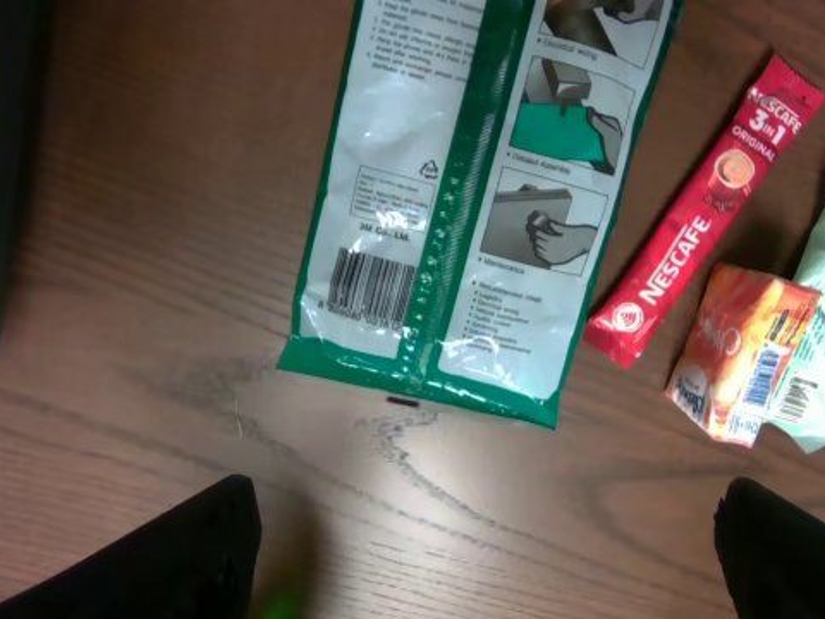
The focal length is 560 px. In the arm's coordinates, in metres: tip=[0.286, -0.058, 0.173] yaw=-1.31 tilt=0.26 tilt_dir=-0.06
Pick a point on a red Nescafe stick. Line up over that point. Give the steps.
Red Nescafe stick: at (782, 102)
Going straight down, the gripper lands at: (452, 307)
Offset right in the picture ≈ 0.150 m
Offset up in the picture ≈ 0.093 m
Picture right, in the arm's axes = (cos(yaw), sin(yaw)) = (cos(-1.31), sin(-1.31)) = (0.258, -0.966)
Picture up, in the arm's axes = (-sin(yaw), cos(yaw)) = (0.966, 0.258)
Move = offset right * picture right + offset up * picture up = 0.150 * (0.258, -0.966) + 0.093 * (0.966, 0.258) = (0.129, -0.121) m
New position = tip + move = (0.286, -0.058) + (0.129, -0.121) = (0.415, -0.179) m
Distance to move = sqrt(0.129^2 + (-0.121)^2) = 0.177 m
Lined up to begin with (within 0.02 m)? 0.177 >= 0.02, so no
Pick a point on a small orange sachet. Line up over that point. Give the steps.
Small orange sachet: at (757, 310)
Going straight down, the gripper lands at: (452, 307)
Offset right in the picture ≈ 0.126 m
Offset up in the picture ≈ 0.006 m
Picture right, in the arm's axes = (cos(yaw), sin(yaw)) = (cos(-1.31), sin(-1.31)) = (0.258, -0.966)
Picture up, in the arm's axes = (-sin(yaw), cos(yaw)) = (0.966, 0.258)
Move = offset right * picture right + offset up * picture up = 0.126 * (0.258, -0.966) + 0.006 * (0.966, 0.258) = (0.038, -0.120) m
New position = tip + move = (0.286, -0.058) + (0.038, -0.120) = (0.324, -0.178) m
Distance to move = sqrt(0.038^2 + (-0.120)^2) = 0.126 m
Lined up to begin with (within 0.02 m)? 0.126 >= 0.02, so no
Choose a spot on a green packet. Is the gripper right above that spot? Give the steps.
Green packet: at (497, 88)
Going straight down, the gripper lands at: (452, 307)
Offset right in the picture ≈ 0.019 m
Offset up in the picture ≈ 0.095 m
Picture right, in the arm's axes = (cos(yaw), sin(yaw)) = (cos(-1.31), sin(-1.31)) = (0.258, -0.966)
Picture up, in the arm's axes = (-sin(yaw), cos(yaw)) = (0.966, 0.258)
Move = offset right * picture right + offset up * picture up = 0.019 * (0.258, -0.966) + 0.095 * (0.966, 0.258) = (0.097, 0.006) m
New position = tip + move = (0.286, -0.058) + (0.097, 0.006) = (0.383, -0.052) m
Distance to move = sqrt(0.097^2 + 0.006^2) = 0.097 m
Lined up (within 0.02 m)? 0.097 >= 0.02, so no
